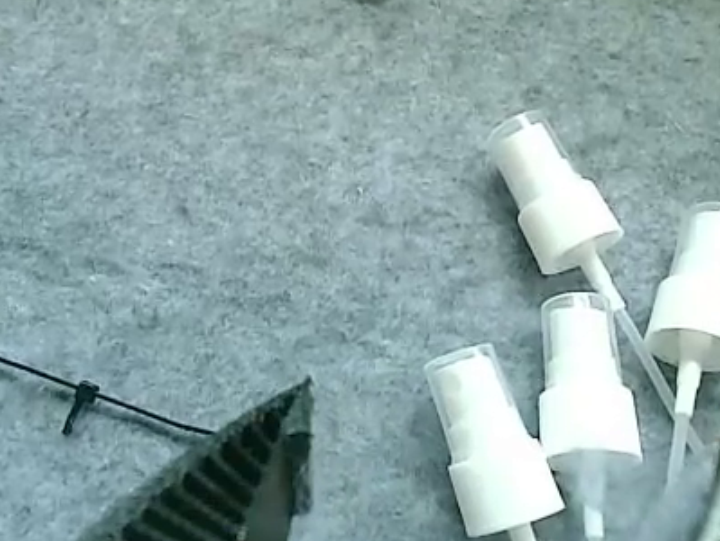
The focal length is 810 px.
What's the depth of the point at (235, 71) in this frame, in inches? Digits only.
10
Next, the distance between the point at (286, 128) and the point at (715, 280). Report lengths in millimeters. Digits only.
125
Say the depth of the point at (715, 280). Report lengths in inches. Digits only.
8
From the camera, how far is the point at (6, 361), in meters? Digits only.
0.21
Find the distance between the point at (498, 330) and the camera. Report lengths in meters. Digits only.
0.22
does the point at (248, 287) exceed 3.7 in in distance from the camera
Yes
